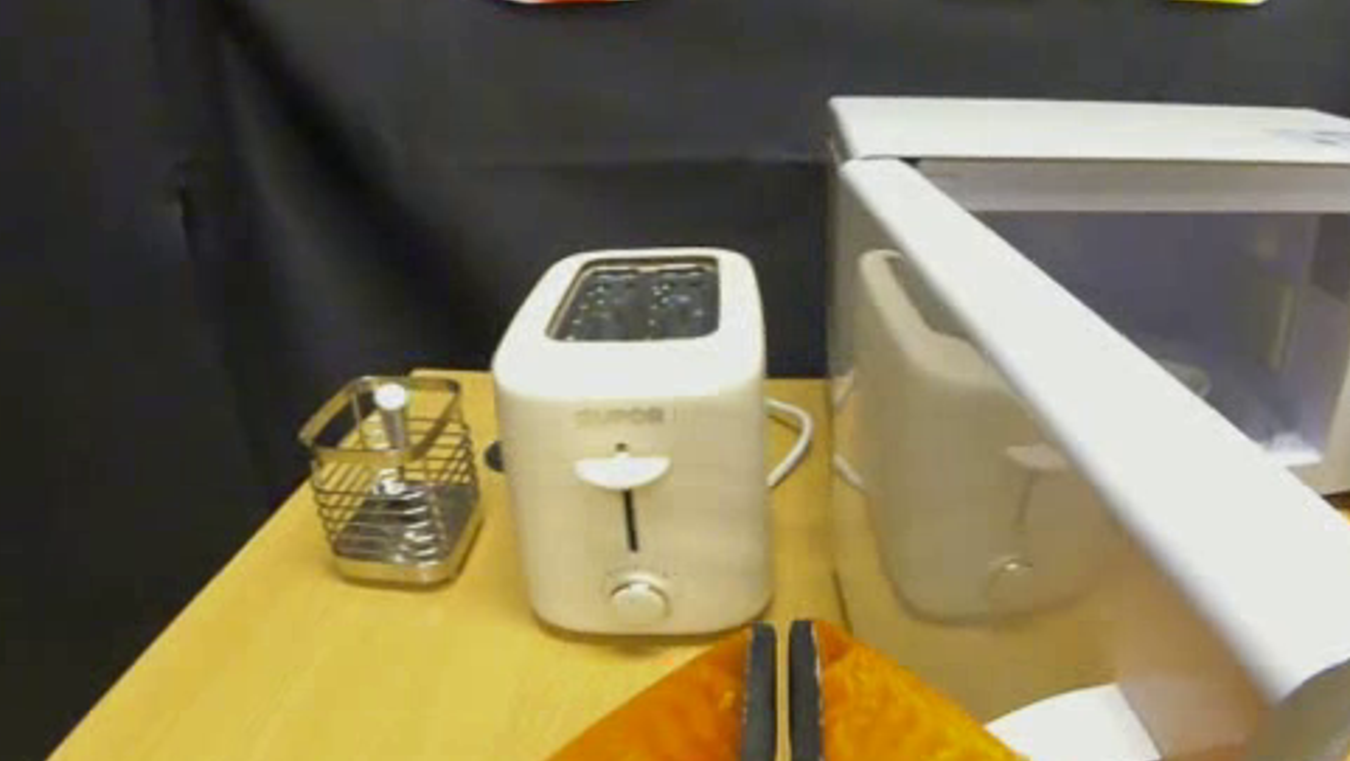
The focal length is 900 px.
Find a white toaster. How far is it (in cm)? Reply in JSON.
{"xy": [627, 355], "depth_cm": 39.8}
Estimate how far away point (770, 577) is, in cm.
44.3
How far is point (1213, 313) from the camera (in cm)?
62.7
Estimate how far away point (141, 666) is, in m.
0.321
